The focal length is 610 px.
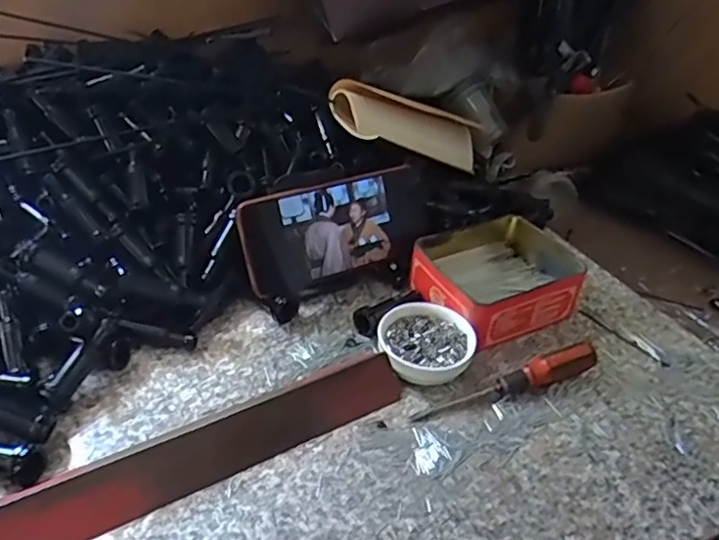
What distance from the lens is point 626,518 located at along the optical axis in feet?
1.251

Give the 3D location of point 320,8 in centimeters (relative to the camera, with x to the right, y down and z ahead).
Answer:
(-3.8, -25.7, 60.0)

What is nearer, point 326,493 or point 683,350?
point 326,493

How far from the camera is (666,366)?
496 mm

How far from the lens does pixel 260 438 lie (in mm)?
398

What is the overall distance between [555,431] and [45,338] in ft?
1.214

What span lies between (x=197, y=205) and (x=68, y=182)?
10.3 centimetres

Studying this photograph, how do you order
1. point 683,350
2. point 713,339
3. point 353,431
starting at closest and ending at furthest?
point 353,431
point 683,350
point 713,339

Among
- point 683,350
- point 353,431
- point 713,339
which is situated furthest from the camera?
point 713,339

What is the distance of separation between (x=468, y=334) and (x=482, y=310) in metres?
0.021

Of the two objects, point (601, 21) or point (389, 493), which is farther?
point (601, 21)

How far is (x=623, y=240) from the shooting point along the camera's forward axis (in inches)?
27.82

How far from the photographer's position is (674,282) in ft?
2.104

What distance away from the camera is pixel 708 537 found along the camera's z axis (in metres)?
0.377

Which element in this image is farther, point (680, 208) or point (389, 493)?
point (680, 208)

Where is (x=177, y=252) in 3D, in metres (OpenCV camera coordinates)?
(-0.149, -0.014, 0.501)

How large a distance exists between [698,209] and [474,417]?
438 mm

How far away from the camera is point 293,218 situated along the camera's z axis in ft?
1.632

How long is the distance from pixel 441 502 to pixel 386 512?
0.036 metres

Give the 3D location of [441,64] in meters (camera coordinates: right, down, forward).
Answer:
(0.100, -0.251, 0.743)

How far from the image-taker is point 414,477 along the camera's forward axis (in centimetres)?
39.4

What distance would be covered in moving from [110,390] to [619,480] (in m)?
0.355

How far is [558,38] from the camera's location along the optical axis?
75.1 centimetres
